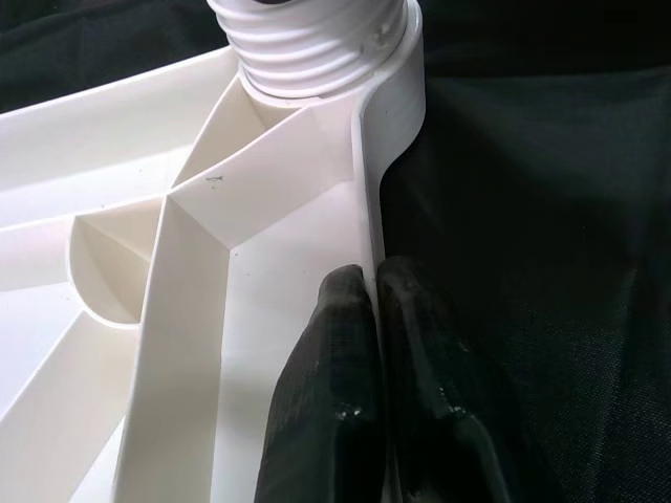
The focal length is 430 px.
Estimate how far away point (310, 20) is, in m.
0.112
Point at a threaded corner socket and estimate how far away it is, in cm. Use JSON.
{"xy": [314, 41], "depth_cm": 11.6}
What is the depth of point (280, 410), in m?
0.065
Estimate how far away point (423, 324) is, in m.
0.066
